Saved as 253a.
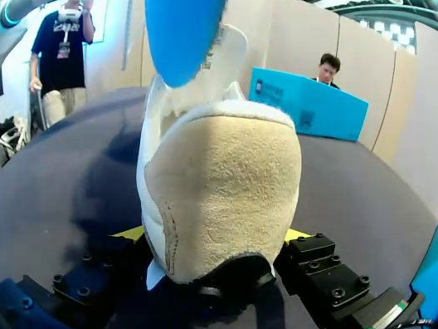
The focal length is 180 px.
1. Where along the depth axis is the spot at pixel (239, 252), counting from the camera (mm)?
67 mm
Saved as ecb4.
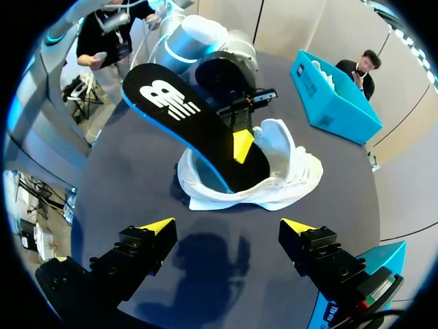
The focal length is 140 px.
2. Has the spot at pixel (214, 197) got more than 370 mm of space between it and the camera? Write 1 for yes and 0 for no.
0
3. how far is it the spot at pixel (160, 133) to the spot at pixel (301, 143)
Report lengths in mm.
366 mm
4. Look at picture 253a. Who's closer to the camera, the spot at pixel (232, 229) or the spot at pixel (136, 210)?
The spot at pixel (232, 229)
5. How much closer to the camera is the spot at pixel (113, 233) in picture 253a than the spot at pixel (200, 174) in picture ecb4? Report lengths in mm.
57 mm
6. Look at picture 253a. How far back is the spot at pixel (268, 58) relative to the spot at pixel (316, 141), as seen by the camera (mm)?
1207 mm
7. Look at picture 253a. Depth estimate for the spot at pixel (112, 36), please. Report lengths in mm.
1266 mm
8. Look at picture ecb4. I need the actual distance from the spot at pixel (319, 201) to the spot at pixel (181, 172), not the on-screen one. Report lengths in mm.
306 mm
